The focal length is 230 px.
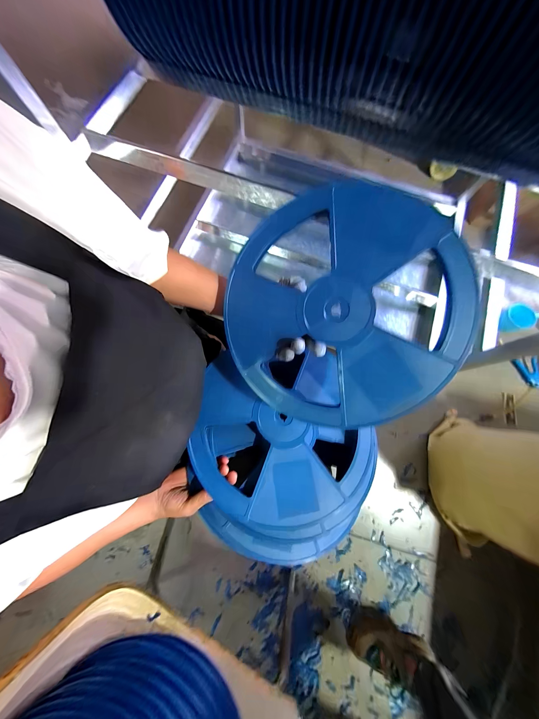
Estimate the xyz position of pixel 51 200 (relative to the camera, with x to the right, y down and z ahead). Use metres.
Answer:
(-0.165, -0.120, 0.172)

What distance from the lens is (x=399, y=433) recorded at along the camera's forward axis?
0.889m

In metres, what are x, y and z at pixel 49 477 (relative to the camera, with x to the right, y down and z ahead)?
(-0.180, 0.097, 0.186)

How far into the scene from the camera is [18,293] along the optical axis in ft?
0.524

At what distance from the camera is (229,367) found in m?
0.428

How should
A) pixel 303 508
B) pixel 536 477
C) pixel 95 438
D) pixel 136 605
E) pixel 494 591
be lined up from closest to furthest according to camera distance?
pixel 95 438 < pixel 303 508 < pixel 136 605 < pixel 536 477 < pixel 494 591

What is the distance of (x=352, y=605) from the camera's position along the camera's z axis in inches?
28.66

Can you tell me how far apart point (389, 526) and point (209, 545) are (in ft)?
2.060

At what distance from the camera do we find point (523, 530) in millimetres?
619

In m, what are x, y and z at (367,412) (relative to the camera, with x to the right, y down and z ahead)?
(0.134, 0.072, 0.311)

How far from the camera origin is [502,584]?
0.723 metres

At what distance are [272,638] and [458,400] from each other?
104.9 centimetres

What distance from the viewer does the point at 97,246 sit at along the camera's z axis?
20.0cm

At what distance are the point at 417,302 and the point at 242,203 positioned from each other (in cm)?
80.5

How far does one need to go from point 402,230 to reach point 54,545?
1.681 feet

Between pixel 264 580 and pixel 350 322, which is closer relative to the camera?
pixel 350 322

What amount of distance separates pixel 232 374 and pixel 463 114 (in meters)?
0.590

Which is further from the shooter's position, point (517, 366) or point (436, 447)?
point (517, 366)

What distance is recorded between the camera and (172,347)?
0.903 feet

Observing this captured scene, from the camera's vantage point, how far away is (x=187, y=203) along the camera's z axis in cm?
104.7

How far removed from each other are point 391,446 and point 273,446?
70.4 centimetres

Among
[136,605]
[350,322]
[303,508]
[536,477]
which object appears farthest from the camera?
[536,477]

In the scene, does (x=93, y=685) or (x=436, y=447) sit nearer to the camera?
(x=93, y=685)
